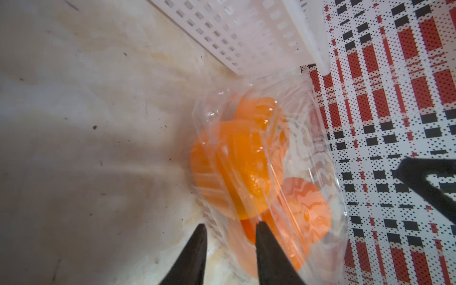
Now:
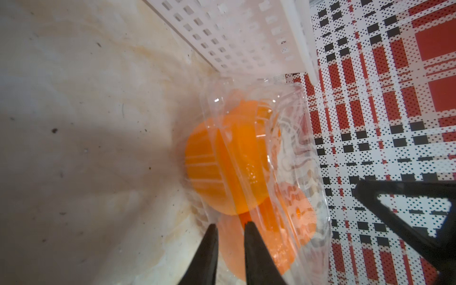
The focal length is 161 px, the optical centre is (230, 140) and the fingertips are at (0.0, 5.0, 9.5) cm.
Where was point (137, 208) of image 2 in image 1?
[160, 194]
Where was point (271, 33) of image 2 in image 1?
[277, 28]
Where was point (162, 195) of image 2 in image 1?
[180, 183]
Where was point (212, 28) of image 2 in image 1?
[221, 29]
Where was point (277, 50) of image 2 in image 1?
[285, 44]
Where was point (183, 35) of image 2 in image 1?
[196, 38]
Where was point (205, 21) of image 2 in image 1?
[214, 24]
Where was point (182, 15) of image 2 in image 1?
[194, 20]
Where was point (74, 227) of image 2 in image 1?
[112, 206]
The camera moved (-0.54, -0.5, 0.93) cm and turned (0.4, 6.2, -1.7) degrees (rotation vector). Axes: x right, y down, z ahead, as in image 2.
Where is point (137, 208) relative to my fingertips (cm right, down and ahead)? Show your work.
In image 1: (160, 194)
Lens distortion: small
Without the rotation = (160, 194) rotated by (-0.4, -6.2, 1.7) degrees = (136, 196)
Shift in y = 196 - 208 = -12 px
Pixels from centre = 196 - 140 = 56 px
Depth = (focal length × move down - pixels from centre × move ahead) / shift = (161 × (-0.5) - 56 × 0.93) / (-12) = (-80.5 - 52.08) / (-12) = -132.58 / (-12) = 11.0 cm
Right of the camera ≈ -6.3 cm
Down from the camera ≈ 4.4 cm
From the fingertips = (right, down, depth) - fingertips = (-6.3, 4.4, 11.0) - (0.0, 5.0, 9.5) = (-6.3, -0.6, 1.5) cm
Is that point where the fingertips would close? no
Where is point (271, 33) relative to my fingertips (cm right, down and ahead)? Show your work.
In image 1: (277, 28)
Lens distortion: small
Without the rotation = (277, 28) rotated by (-0.4, -6.2, 1.7) degrees = (262, 34)
Shift in x = 262 - 271 = -9 px, too small to triangulate
Estimated depth ≈ 12.2 cm
Right of the camera ≈ 3.2 cm
Down from the camera ≈ -7.6 cm
From the fingertips = (right, down, depth) - fingertips = (3.2, -7.6, 12.2) - (0.0, 5.0, 9.5) = (3.2, -12.6, 2.7) cm
Is that point where the fingertips would close? no
